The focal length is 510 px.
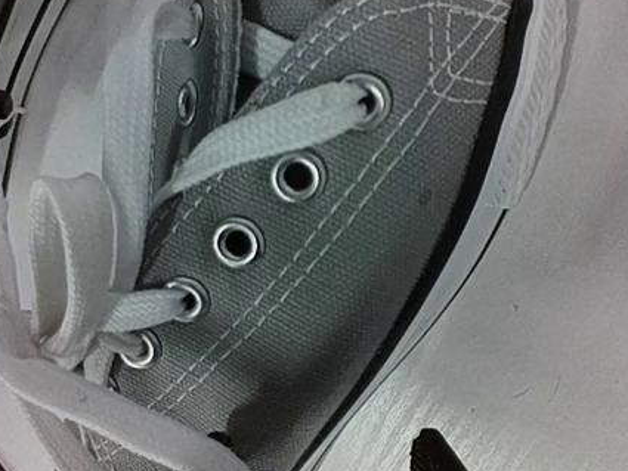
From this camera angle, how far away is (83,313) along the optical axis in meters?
0.09

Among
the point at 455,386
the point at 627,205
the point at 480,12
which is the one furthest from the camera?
the point at 455,386

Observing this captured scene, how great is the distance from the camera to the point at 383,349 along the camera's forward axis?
0.10 m

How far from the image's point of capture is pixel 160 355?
0.10m

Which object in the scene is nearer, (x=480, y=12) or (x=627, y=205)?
(x=480, y=12)

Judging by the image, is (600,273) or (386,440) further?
(386,440)

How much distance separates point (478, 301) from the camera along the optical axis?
11.7 cm

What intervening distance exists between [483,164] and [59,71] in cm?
17.6

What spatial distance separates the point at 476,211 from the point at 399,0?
4.1 centimetres

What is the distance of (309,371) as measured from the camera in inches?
3.85

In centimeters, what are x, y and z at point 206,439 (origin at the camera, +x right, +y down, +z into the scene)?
(-1.9, 3.7, 8.6)

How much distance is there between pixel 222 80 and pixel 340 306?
4.7cm

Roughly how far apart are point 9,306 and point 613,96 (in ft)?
0.45

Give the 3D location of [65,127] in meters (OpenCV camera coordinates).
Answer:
(-0.100, -0.042, 0.185)

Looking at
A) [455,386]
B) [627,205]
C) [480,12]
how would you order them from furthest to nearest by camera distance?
[455,386] → [627,205] → [480,12]

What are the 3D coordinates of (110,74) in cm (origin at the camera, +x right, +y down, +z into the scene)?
(-3.6, -2.7, 8.1)

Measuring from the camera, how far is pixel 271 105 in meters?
0.08

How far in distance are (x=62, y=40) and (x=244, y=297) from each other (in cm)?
15.8

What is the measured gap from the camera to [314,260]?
0.09 metres

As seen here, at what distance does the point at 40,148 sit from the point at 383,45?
0.17 metres

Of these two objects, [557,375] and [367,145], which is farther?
[557,375]

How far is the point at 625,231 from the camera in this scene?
0.10m

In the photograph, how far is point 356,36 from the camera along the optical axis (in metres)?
0.08
